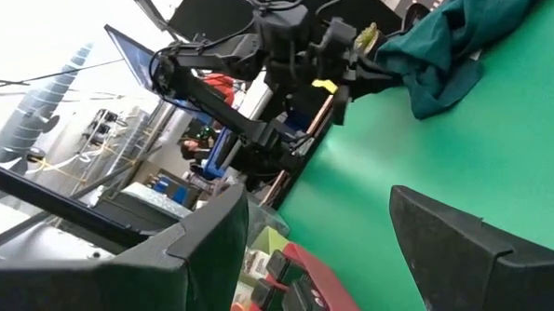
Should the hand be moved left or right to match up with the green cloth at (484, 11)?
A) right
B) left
A
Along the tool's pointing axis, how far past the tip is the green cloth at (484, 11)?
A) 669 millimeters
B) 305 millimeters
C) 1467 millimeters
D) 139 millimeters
B
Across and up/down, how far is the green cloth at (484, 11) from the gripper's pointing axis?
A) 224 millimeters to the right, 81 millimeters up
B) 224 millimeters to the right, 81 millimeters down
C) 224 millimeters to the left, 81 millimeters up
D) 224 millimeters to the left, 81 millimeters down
A
